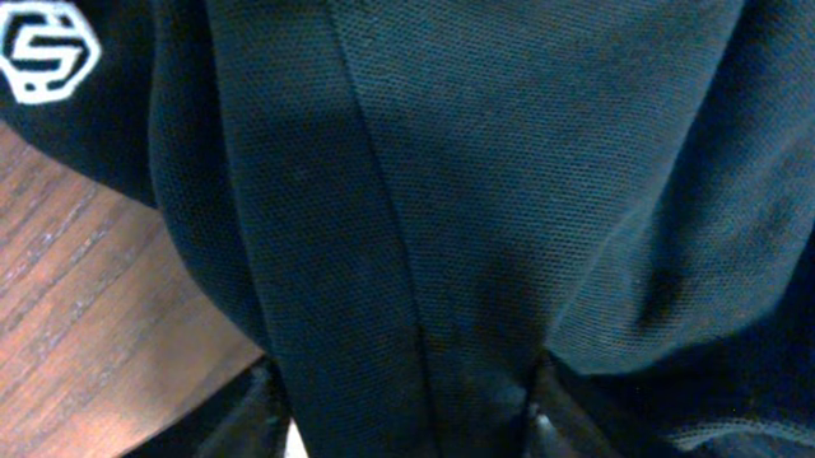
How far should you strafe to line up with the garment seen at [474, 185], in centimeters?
Right 1.3 cm.

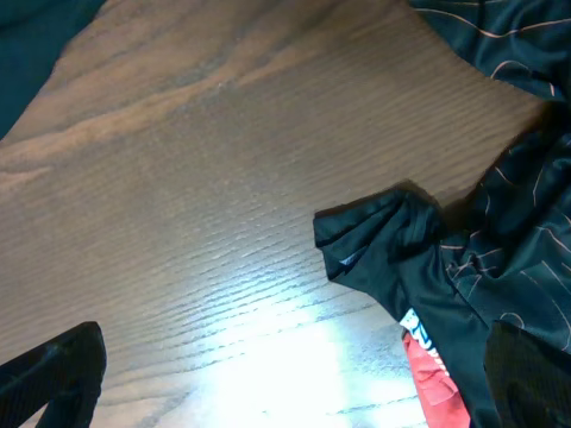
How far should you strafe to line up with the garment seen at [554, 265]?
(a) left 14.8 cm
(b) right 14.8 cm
b

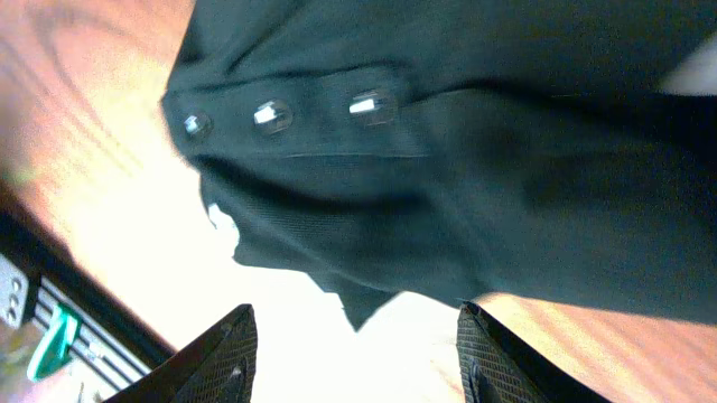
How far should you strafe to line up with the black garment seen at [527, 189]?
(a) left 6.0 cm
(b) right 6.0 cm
b

